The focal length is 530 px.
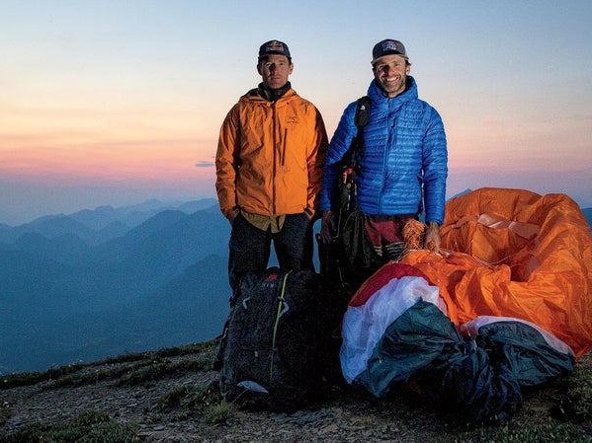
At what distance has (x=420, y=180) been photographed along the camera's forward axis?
8.10 metres

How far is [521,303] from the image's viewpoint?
23.1 feet

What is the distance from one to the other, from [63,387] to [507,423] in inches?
530

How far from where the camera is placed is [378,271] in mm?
7487

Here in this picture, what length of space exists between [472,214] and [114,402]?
8.33 metres

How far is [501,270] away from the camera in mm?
7360

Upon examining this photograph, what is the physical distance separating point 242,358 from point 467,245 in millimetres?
4178

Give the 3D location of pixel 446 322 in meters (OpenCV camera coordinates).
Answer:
(1.86, 1.25, 6.67)

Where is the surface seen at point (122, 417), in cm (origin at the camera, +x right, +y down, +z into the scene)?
(-307, 348, 920)

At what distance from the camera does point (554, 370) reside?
6875 mm

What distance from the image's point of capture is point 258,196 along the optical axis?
8027 millimetres

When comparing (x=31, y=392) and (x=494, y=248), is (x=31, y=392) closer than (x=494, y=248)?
No

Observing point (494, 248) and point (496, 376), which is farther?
point (494, 248)

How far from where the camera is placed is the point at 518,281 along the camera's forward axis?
7.79m

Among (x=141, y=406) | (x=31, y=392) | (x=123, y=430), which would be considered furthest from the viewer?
(x=31, y=392)

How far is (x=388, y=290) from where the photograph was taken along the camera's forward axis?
22.9 feet

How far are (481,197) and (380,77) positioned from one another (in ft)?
11.0

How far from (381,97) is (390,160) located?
3.10ft

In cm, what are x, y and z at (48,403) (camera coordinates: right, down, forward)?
(-636, 468, 1330)

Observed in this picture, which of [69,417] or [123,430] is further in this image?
[69,417]

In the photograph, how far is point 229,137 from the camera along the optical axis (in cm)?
845

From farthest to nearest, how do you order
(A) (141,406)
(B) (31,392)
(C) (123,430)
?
(B) (31,392) → (A) (141,406) → (C) (123,430)

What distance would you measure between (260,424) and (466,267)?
12.0 ft
